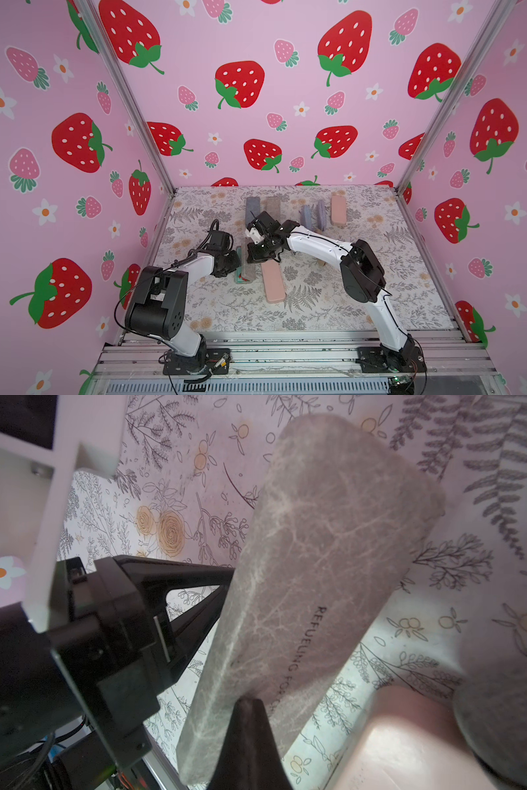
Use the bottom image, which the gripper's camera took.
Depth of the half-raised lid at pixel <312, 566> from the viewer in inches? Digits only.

2.9

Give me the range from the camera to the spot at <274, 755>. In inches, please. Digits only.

2.6

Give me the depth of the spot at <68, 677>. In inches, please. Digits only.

2.8

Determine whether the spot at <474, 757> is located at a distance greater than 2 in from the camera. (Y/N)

Y

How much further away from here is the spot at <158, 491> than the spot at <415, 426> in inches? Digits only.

3.4

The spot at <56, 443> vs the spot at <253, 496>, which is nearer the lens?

spot at <56, 443>

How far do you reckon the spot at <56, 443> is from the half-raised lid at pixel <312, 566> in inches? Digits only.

3.4

